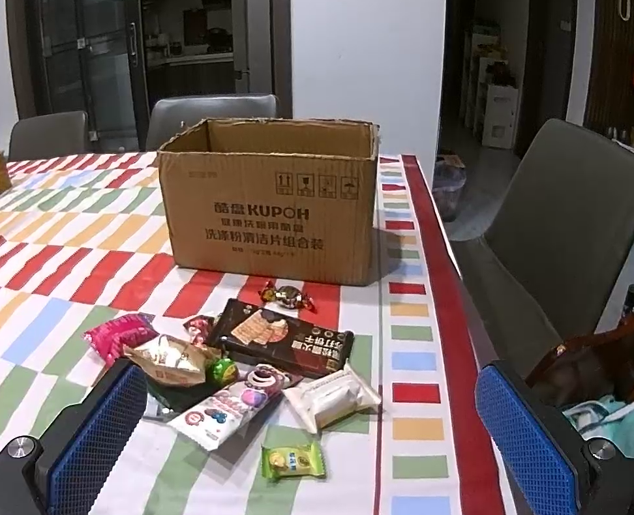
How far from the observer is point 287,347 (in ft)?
1.12

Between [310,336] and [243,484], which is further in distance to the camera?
[310,336]

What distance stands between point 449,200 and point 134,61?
175.7 centimetres

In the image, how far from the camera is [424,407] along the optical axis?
0.31 metres

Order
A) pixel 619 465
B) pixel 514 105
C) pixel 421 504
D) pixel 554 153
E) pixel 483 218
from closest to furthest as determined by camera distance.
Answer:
pixel 619 465 → pixel 421 504 → pixel 554 153 → pixel 483 218 → pixel 514 105

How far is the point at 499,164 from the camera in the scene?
3036 millimetres

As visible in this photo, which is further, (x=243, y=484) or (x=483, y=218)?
(x=483, y=218)

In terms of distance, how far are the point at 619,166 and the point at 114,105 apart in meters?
2.07

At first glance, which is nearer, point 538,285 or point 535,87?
point 538,285

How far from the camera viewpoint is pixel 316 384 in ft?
0.99

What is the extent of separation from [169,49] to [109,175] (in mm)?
3508

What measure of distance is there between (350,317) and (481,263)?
628 millimetres

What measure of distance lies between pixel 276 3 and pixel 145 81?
745mm

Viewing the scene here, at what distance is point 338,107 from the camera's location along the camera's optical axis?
1529 mm

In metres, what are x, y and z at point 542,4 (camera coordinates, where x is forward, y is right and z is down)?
(2.473, 1.901, -2.090)

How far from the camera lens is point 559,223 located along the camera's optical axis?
0.70m

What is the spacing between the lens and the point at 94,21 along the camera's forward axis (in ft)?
4.92

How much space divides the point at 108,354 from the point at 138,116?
175.0cm

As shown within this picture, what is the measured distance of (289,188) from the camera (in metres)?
0.39

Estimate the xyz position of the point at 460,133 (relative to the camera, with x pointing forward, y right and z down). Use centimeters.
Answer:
(376.9, 146.7, -124.4)

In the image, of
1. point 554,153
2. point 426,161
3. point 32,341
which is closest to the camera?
point 32,341

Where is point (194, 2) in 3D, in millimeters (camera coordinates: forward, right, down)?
(3262, -1214, -2508)

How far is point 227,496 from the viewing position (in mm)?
238
